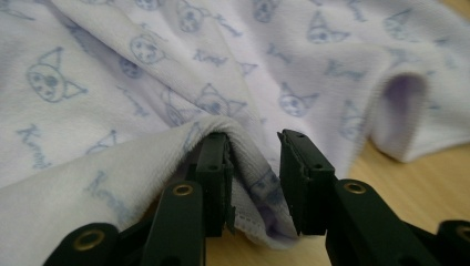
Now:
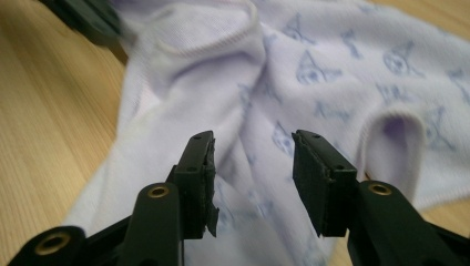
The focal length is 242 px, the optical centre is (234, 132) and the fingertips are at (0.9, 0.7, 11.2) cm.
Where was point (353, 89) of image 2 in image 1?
[365, 50]
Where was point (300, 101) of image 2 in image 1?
[312, 60]
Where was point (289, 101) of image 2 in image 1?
[300, 60]
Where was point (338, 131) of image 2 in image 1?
[349, 90]
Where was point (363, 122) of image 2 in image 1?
[374, 81]
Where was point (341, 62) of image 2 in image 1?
[347, 25]
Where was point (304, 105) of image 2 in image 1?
[316, 64]
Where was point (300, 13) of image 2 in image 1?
out of view
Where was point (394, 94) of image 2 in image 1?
[399, 57]
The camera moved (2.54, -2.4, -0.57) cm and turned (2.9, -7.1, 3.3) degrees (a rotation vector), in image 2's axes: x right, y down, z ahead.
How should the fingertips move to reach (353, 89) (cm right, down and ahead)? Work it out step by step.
Same point in image 1: (365, 50)
Lens distortion: small
Without the rotation = (365, 50) rotated by (-2.9, 7.1, -3.3) degrees = (399, 49)
Parallax in x = 399 - 353 = 46 px
Pixels from centre = 399 - 234 = 165 px
Depth = (focal length * move right - pixels from centre * move ahead) / parallax = (242 * 2.54 - 165 * (-0.57)) / 46 = (614.68 - (-94.05)) / 46 = 708.73 / 46 = 15.4 cm
Right of the camera = (x - centre x) * depth / focal length = (353 - 234) * 15.4 / 242 = 7.6 cm
Down from the camera = (y - centre y) * depth / focal length = (89 - 132) * 15.4 / 242 = -2.7 cm
From the fingertips = (right, down, depth) - fingertips = (7.6, -2.7, 15.4) - (0.9, 0.7, 11.2) = (6.7, -3.4, 4.2) cm
Is that point where the fingertips would close? no
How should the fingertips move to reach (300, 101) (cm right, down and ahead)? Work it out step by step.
Same point in image 1: (312, 60)
Lens distortion: small
Without the rotation = (312, 60) rotated by (-2.9, 7.1, -3.3) degrees = (341, 65)
Parallax in x = 341 - 300 = 41 px
Pixels from centre = 341 - 234 = 107 px
Depth = (focal length * move right - pixels from centre * move ahead) / parallax = (242 * 2.54 - 107 * (-0.57)) / 41 = (614.68 - (-60.99)) / 41 = 675.67 / 41 = 16.5 cm
Right of the camera = (x - centre x) * depth / focal length = (300 - 234) * 16.5 / 242 = 4.5 cm
Down from the camera = (y - centre y) * depth / focal length = (101 - 132) * 16.5 / 242 = -2.1 cm
From the fingertips = (right, down, depth) - fingertips = (4.5, -2.1, 16.5) - (0.9, 0.7, 11.2) = (3.6, -2.8, 5.3) cm
Is that point where the fingertips would close? no
